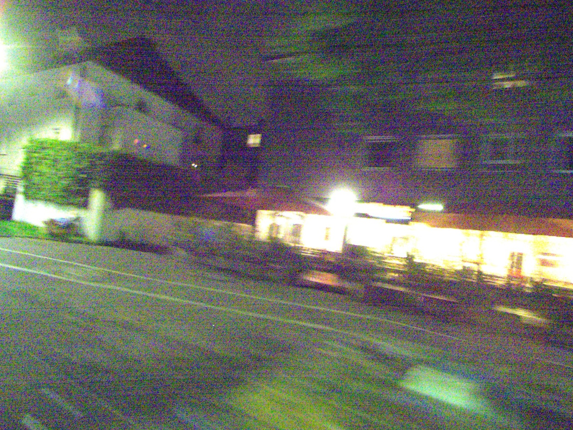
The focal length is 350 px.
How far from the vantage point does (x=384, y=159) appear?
18290 millimetres

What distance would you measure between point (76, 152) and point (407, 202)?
12.9 meters

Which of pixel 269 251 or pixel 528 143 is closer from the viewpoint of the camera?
pixel 528 143

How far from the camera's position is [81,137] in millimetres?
16585

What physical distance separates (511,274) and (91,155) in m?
14.2

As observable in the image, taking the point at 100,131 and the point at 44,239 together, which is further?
the point at 100,131

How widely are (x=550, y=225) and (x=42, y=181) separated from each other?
18354mm

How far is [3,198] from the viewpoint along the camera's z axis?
48.2 ft

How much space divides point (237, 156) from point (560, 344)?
3367 centimetres

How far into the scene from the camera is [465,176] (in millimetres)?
13007

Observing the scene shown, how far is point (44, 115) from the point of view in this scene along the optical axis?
18199 millimetres

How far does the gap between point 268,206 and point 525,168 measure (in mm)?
11425

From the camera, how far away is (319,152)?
52.6ft

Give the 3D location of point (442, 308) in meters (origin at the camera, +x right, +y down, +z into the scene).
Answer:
(3.69, 2.13, 8.40)

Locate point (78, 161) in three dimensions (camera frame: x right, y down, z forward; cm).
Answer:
(-802, -199, 1351)

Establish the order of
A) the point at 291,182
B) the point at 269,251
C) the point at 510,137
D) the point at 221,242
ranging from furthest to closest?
1. the point at 291,182
2. the point at 221,242
3. the point at 269,251
4. the point at 510,137

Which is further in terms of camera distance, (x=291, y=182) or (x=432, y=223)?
(x=291, y=182)

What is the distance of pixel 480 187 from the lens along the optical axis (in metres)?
12.7

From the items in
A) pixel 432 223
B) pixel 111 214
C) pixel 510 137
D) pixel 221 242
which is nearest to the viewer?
pixel 510 137

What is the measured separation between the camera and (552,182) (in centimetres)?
1176

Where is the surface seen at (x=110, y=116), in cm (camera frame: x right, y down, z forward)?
(-881, -472, 1761)

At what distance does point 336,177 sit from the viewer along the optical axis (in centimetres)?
1542

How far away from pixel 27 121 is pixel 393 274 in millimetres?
20433
